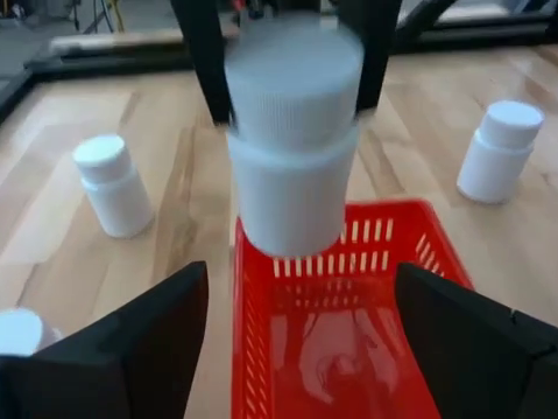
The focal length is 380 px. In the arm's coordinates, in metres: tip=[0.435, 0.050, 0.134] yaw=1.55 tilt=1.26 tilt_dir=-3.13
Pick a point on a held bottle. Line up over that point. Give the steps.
Held bottle: at (291, 144)
Going straight down, the gripper lands: below the picture
Gap right in the picture ≈ -0.002 m
Gap up in the picture ≈ 0.008 m
Picture right, in the arm's axes = (cos(yaw), sin(yaw)) = (cos(1.55), sin(1.55)) = (0.021, 1.000)
Picture up, in the arm's axes = (-sin(yaw), cos(yaw)) = (-1.000, 0.021)
Move = gap right · picture right + gap up · picture up = -0.002 · (0.021, 1.000) + 0.008 · (-1.000, 0.021) = (-0.008, -0.002) m
New position = tip + move = (0.435, 0.050) + (-0.008, -0.002) = (0.427, 0.048) m
Length of the move = √((-0.008)² + (-0.002)²) = 0.008 m
Lined up already (within 0.02 m)? 0.008 < 0.02, so yes
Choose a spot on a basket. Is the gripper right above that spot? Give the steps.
Basket: at (440, 249)
Going straight down, the gripper lands: below the picture
Gap right in the picture ≈ 0.075 m
Gap up in the picture ≈ 0.070 m
Picture right, in the arm's axes = (cos(yaw), sin(yaw)) = (cos(1.55), sin(1.55)) = (0.021, 1.000)
Picture up, in the arm's axes = (-sin(yaw), cos(yaw)) = (-1.000, 0.021)
Move = gap right · picture right + gap up · picture up = 0.075 · (0.021, 1.000) + 0.070 · (-1.000, 0.021) = (-0.068, 0.076) m
New position = tip + move = (0.435, 0.050) + (-0.068, 0.076) = (0.367, 0.126) m
Length of the move = √((-0.068)² + 0.076²) = 0.102 m
Lined up (within 0.02 m)? 0.102 ≥ 0.02, so no
